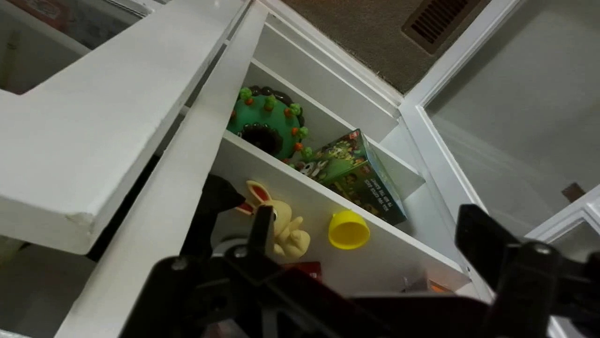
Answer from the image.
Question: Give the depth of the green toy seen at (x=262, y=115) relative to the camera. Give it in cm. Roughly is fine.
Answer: 67

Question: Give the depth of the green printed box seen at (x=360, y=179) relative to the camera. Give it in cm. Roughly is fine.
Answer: 68

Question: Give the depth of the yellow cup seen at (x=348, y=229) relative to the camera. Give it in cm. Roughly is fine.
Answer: 50

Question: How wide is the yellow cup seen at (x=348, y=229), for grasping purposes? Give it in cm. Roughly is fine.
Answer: 6

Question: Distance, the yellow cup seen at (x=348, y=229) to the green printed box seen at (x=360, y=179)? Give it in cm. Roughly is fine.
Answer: 20

